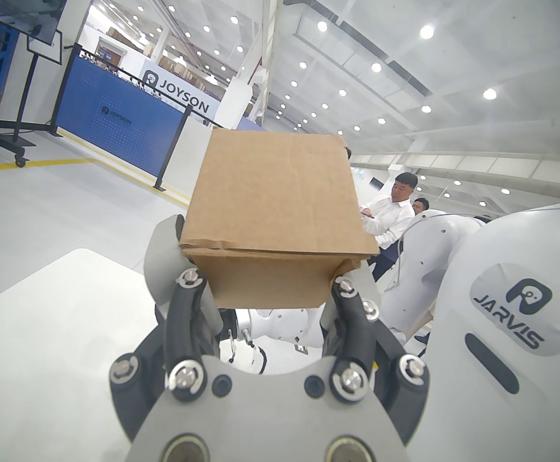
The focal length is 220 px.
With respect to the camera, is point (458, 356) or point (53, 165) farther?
point (53, 165)

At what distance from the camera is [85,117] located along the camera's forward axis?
99.35 inches

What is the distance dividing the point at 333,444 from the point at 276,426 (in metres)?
0.014

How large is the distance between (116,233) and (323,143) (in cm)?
207.0

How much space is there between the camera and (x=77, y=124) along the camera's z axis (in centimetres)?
254.0

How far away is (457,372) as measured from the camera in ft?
0.790

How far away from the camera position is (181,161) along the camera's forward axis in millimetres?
2881

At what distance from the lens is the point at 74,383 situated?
1.082ft

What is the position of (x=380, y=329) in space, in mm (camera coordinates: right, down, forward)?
(39, 38, 83)

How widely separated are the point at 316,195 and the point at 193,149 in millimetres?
3171

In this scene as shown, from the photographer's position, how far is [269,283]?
0.107 meters

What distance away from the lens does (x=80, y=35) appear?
88.08 inches

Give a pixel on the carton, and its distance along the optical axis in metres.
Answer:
(275, 204), 0.098 metres

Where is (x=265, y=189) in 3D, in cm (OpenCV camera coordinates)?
(-0.7, -2.0, 10.3)

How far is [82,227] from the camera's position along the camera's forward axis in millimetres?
1509

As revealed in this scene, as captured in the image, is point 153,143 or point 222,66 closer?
point 153,143

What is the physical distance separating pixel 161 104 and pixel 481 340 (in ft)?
11.160

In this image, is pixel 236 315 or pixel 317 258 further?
pixel 236 315
